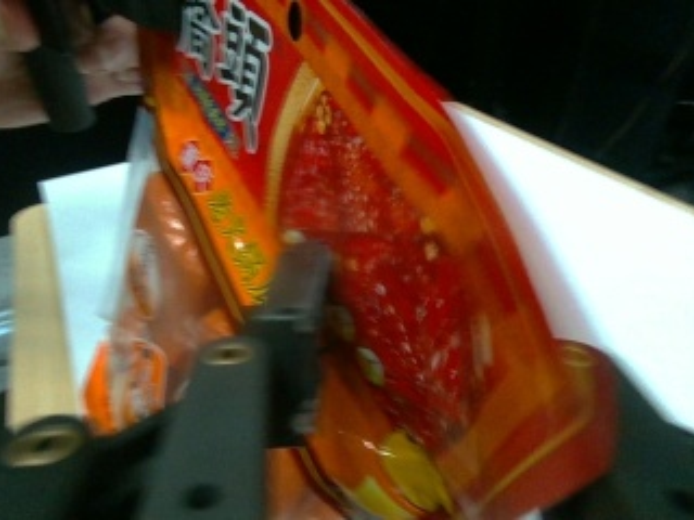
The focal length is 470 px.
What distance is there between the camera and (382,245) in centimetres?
10.8

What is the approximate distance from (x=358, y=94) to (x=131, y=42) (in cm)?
15.9

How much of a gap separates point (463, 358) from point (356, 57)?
65 millimetres

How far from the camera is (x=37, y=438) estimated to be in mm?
61

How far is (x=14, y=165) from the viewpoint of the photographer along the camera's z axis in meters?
1.182

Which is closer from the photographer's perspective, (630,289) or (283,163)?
(283,163)

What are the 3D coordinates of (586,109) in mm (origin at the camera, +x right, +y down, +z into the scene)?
(735, -464, 1470)

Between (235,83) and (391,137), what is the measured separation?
0.060 m

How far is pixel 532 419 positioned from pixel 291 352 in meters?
0.039

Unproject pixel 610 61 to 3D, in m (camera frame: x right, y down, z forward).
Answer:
(0.749, -0.566, 1.363)

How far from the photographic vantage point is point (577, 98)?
57.73 inches

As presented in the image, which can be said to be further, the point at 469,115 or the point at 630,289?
the point at 469,115

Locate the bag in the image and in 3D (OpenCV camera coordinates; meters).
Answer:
[380,217], at (0.007, -0.009, 0.106)

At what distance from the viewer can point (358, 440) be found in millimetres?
109

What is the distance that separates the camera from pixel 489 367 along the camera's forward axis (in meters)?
0.073

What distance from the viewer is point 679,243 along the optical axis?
0.390 m

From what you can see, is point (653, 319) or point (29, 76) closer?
point (29, 76)

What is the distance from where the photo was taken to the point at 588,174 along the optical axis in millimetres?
485
